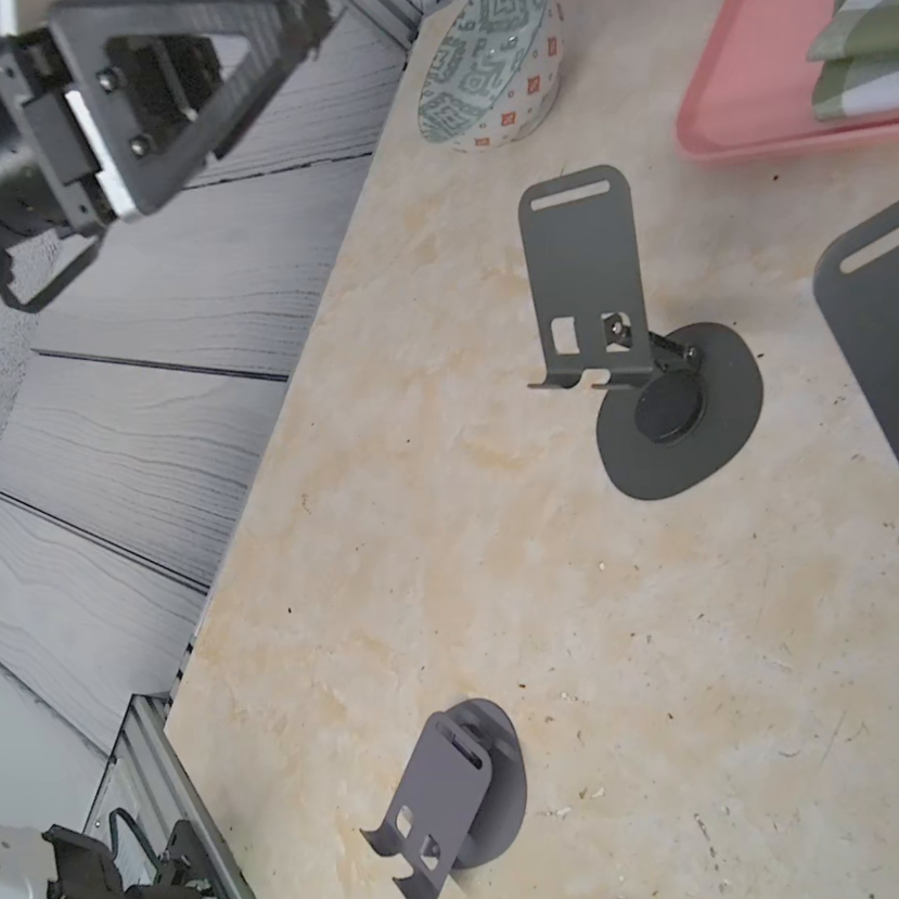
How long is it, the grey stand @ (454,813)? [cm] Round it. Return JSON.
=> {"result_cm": 10}
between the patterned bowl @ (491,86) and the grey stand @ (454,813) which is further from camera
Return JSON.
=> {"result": "patterned bowl"}
